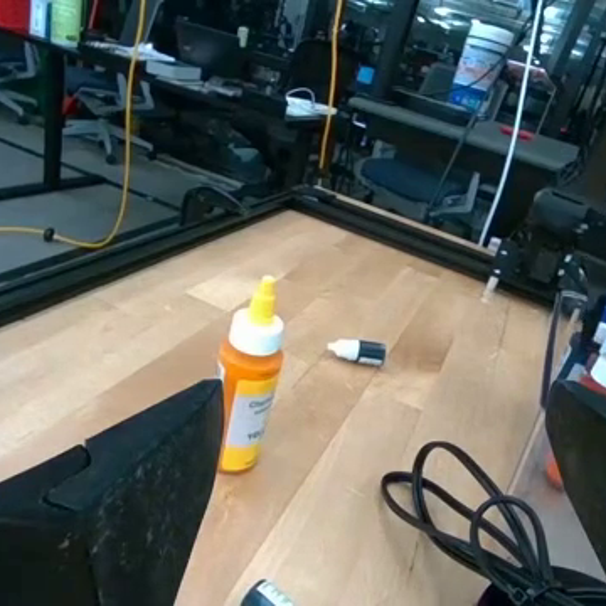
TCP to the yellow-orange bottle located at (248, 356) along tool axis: 0.17 metres
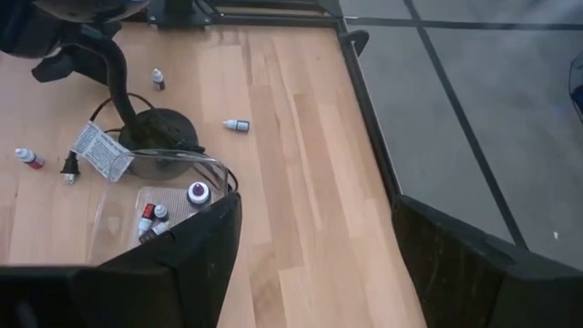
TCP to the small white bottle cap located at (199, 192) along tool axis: 0.27 metres
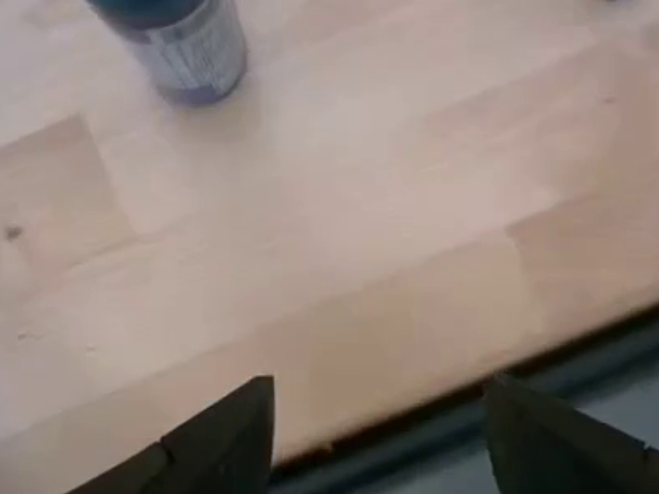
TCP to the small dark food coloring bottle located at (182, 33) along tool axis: 0.06 metres
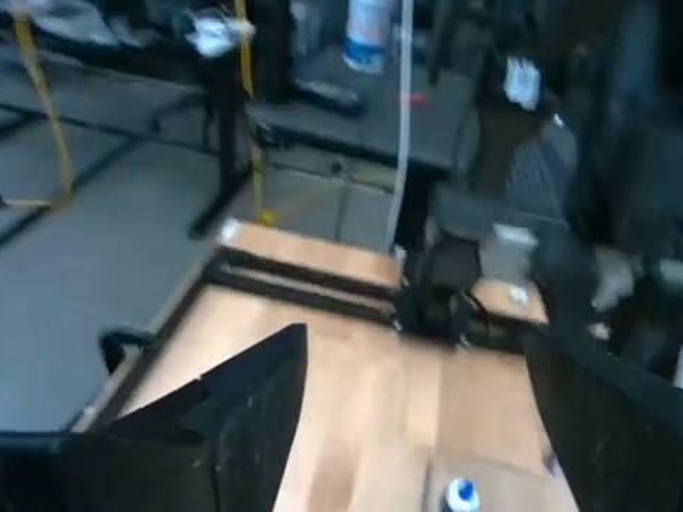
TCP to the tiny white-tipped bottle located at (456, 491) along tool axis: 0.25 metres
